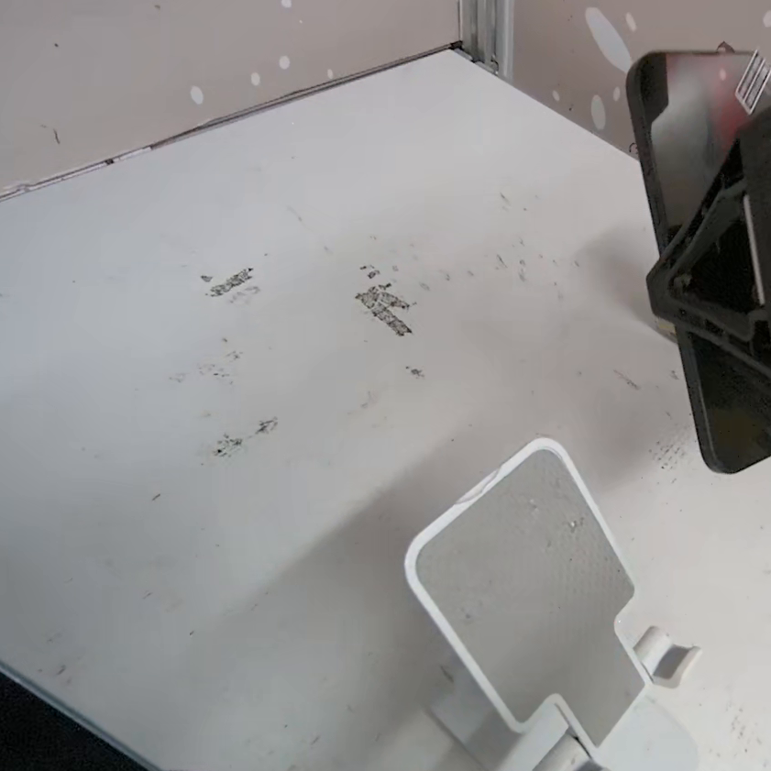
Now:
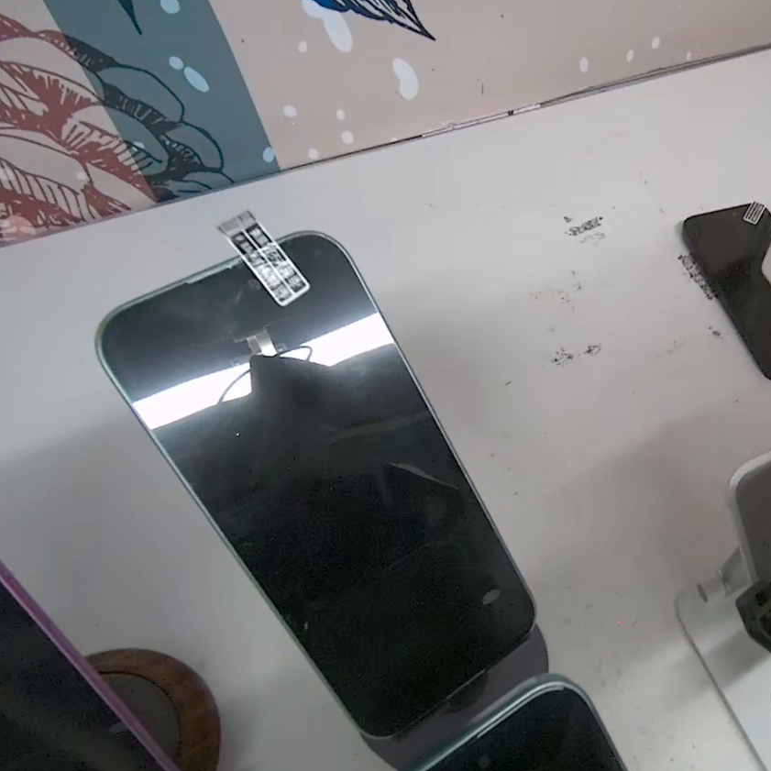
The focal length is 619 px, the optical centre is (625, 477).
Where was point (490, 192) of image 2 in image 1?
[91, 264]
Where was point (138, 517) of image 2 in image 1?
out of view
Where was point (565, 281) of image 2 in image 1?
[215, 353]
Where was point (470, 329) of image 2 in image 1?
[89, 441]
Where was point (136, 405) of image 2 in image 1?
out of view
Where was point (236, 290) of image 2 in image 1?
out of view
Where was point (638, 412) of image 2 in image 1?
[338, 484]
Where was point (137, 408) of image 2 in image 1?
out of view
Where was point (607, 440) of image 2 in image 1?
[304, 529]
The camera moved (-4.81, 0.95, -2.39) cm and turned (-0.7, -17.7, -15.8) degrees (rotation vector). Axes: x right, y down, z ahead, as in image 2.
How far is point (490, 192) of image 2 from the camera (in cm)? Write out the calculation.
In image 1: (91, 264)
Lens distortion: small, but non-square pixels can throw off triangulation
Estimated depth: about 46.6 cm
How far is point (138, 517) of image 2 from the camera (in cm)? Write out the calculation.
In image 1: out of view, so can't triangulate
Estimated depth: about 31.0 cm
